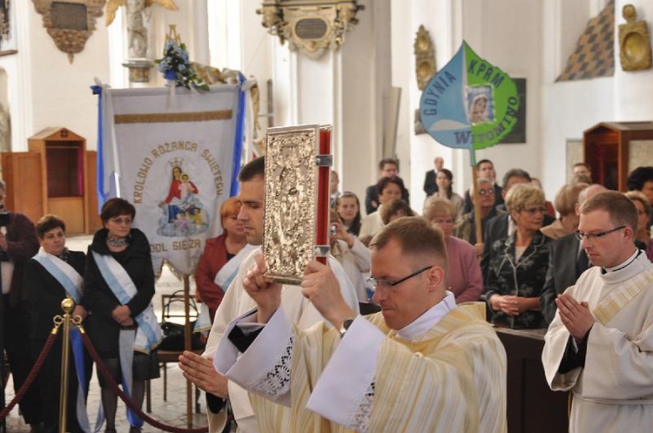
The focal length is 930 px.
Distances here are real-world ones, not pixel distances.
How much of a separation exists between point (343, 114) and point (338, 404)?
33.5 feet

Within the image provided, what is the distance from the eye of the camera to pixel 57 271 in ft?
21.0

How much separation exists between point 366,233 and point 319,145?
571 cm

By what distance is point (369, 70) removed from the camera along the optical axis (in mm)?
12461

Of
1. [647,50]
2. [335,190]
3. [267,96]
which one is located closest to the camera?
[335,190]

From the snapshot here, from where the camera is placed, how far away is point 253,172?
11.2 feet

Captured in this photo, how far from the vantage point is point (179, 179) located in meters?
6.89

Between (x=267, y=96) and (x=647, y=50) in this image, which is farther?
(x=267, y=96)

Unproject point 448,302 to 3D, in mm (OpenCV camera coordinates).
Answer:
(369, 260, 2795)

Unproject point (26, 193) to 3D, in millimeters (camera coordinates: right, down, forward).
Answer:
(-6892, -520, 21312)

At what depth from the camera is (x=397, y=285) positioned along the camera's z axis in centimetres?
270

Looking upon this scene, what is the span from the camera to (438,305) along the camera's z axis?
9.05 ft

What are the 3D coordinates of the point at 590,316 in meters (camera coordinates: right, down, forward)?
(1.08, 0.41, 3.77)

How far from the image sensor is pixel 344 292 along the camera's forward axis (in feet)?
11.1

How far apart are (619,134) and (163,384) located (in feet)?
24.3

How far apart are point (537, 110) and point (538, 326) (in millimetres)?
12365

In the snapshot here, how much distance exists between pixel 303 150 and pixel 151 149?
14.3 ft

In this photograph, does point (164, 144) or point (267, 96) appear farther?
point (267, 96)

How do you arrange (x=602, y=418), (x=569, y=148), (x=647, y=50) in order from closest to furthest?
(x=602, y=418) < (x=647, y=50) < (x=569, y=148)

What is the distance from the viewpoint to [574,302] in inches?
148

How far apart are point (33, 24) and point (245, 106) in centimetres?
1836

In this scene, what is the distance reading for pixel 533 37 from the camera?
667 inches

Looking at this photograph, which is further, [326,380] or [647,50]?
[647,50]
